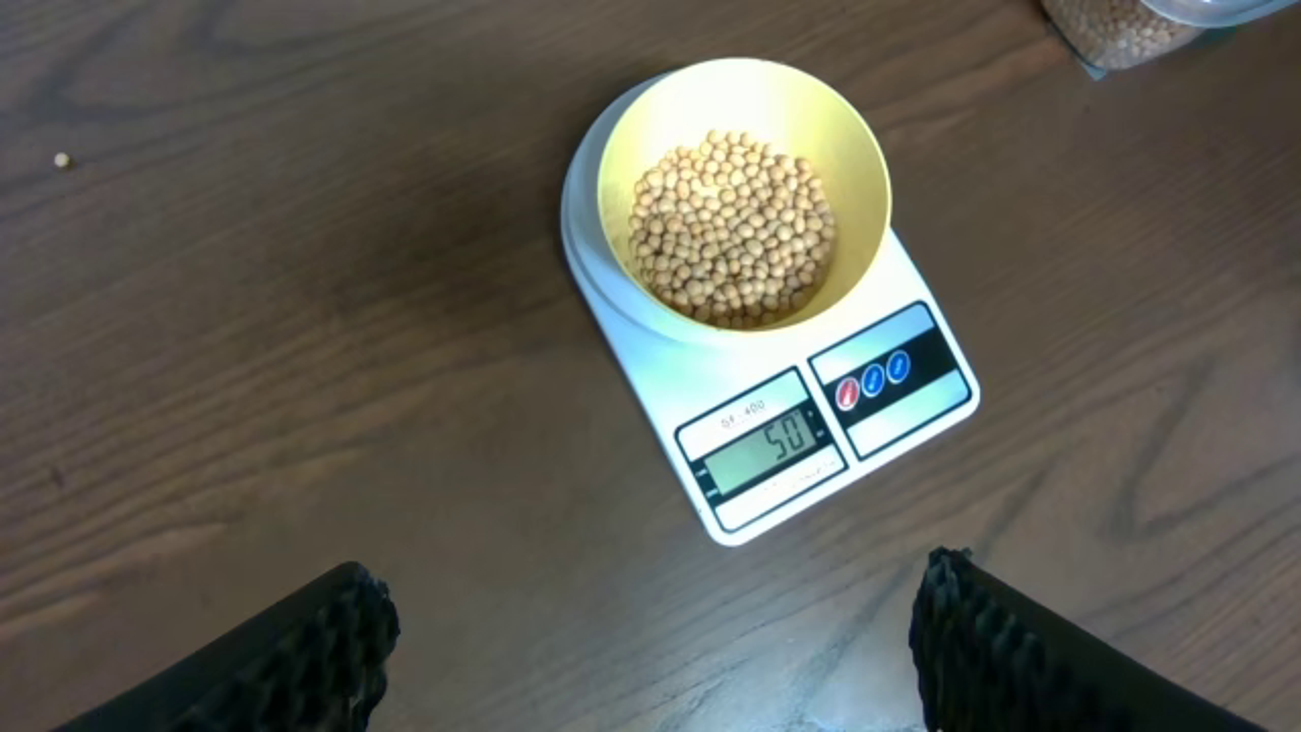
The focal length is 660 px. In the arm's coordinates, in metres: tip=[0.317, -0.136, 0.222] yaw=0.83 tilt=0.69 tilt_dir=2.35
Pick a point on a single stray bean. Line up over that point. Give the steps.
Single stray bean: pixel (64, 161)
Where the gripper would land: (632, 546)
Offset right in the picture ≈ -0.302 m
Offset up in the picture ≈ 0.193 m
Picture right, in the arm's axes = (cos(yaw), sin(yaw)) = (cos(0.83), sin(0.83)) = (0.675, 0.738)
Picture up, in the arm's axes = (-sin(yaw), cos(yaw)) = (-0.738, 0.675)
Move = offset right · picture right + offset up · picture up = -0.302 · (0.675, 0.738) + 0.193 · (-0.738, 0.675) = (-0.346, -0.093) m
Goal = tip + move = (0.317, -0.136) + (-0.346, -0.093) = (-0.029, -0.229) m
Length of the move = √((-0.346)² + (-0.093)²) = 0.358 m
Lined up to begin with (within 0.02 m)? 0.358 ≥ 0.02, so no
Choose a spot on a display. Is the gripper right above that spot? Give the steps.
Display: pixel (767, 442)
Where the gripper would land: (632, 546)
Offset right in the picture ≈ 0.062 m
Offset up in the picture ≈ 0.049 m
Picture right, in the arm's axes = (cos(yaw), sin(yaw)) = (cos(0.83), sin(0.83)) = (0.675, 0.738)
Picture up, in the arm's axes = (-sin(yaw), cos(yaw)) = (-0.738, 0.675)
Move = offset right · picture right + offset up · picture up = 0.062 · (0.675, 0.738) + 0.049 · (-0.738, 0.675) = (0.006, 0.079) m
Goal = tip + move = (0.317, -0.136) + (0.006, 0.079) = (0.323, -0.057) m
Length of the move = √(0.006² + 0.079²) = 0.079 m
Lined up (within 0.02 m)? 0.079 ≥ 0.02, so no
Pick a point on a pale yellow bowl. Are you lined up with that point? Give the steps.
Pale yellow bowl: pixel (726, 194)
Where the gripper would land: (632, 546)
Offset right in the picture ≈ 0.040 m
Offset up in the picture ≈ 0.158 m
Picture right, in the arm's axes = (cos(yaw), sin(yaw)) = (cos(0.83), sin(0.83)) = (0.675, 0.738)
Picture up, in the arm's axes = (-sin(yaw), cos(yaw)) = (-0.738, 0.675)
Move = offset right · picture right + offset up · picture up = 0.040 · (0.675, 0.738) + 0.158 · (-0.738, 0.675) = (-0.090, 0.136) m
Goal = tip + move = (0.317, -0.136) + (-0.090, 0.136) = (0.227, 0.000) m
Length of the move = √((-0.090)² + 0.136²) = 0.163 m
Lined up (within 0.02 m)? 0.163 ≥ 0.02, so no
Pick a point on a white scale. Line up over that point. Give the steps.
White scale: pixel (875, 440)
Where the gripper would land: (632, 546)
Offset right in the picture ≈ 0.115 m
Offset up in the picture ≈ 0.051 m
Picture right, in the arm's axes = (cos(yaw), sin(yaw)) = (cos(0.83), sin(0.83)) = (0.675, 0.738)
Picture up, in the arm's axes = (-sin(yaw), cos(yaw)) = (-0.738, 0.675)
Move = offset right · picture right + offset up · picture up = 0.115 · (0.675, 0.738) + 0.051 · (-0.738, 0.675) = (0.040, 0.119) m
Goal = tip + move = (0.317, -0.136) + (0.040, 0.119) = (0.357, -0.017) m
Length of the move = √(0.040² + 0.119²) = 0.126 m
Lined up to begin with (within 0.02 m)? 0.126 ≥ 0.02, so no
